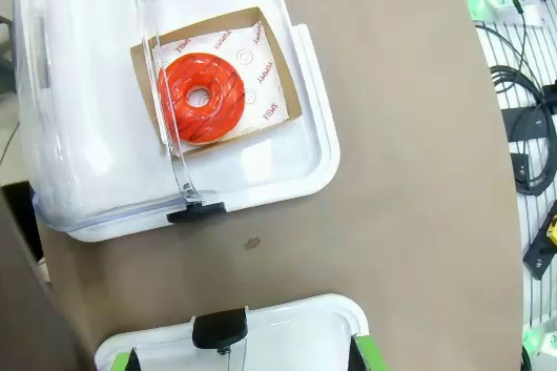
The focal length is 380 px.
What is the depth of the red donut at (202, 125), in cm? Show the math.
Actual size ≈ 7.0 cm
Edges: (172, 103), (242, 90)
Size in pixels = sqrt((242 - 172)^2 + (103 - 90)^2) = 71 px
Distance from the camera = focal length * actual size / size in pixels = 380 * 7.0 / 71 = 37.5 cm
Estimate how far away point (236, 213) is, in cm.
40.1
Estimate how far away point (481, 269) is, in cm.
40.6
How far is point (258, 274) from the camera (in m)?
0.407
